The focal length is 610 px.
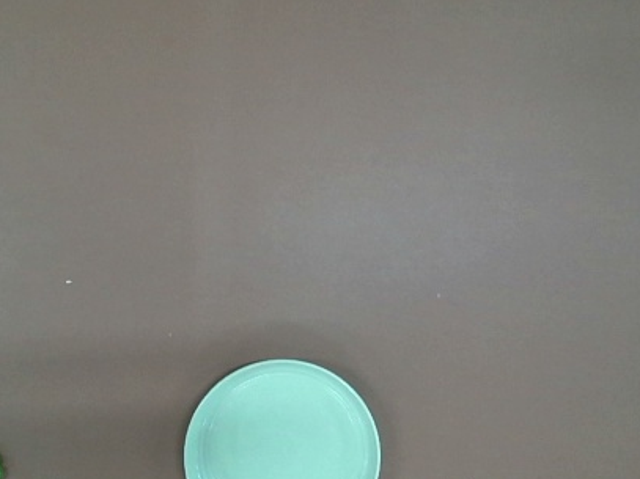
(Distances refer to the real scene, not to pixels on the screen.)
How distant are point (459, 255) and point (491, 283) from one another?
0.146ft

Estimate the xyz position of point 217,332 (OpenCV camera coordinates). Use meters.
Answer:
(-0.107, 0.097, 0.627)

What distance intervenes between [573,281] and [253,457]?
0.38 metres

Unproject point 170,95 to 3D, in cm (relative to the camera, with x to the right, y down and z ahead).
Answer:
(-15.6, -15.1, 64.1)

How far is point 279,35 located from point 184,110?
0.13 metres

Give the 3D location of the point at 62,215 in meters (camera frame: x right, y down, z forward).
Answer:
(-0.269, -0.024, 0.628)

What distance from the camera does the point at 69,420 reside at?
61.5 centimetres

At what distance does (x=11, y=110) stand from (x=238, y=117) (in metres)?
0.24

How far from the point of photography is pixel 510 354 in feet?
2.10

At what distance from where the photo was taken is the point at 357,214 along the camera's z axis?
64.1cm

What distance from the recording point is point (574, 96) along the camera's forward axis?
65.8 centimetres

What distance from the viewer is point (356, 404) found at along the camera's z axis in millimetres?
614

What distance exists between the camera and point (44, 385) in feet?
2.02

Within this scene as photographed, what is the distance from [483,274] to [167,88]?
0.38 m

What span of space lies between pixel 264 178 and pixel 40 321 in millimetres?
278

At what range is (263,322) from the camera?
2.067 ft

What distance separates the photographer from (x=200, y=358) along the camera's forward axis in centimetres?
62.5

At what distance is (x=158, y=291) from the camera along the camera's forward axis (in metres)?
0.63
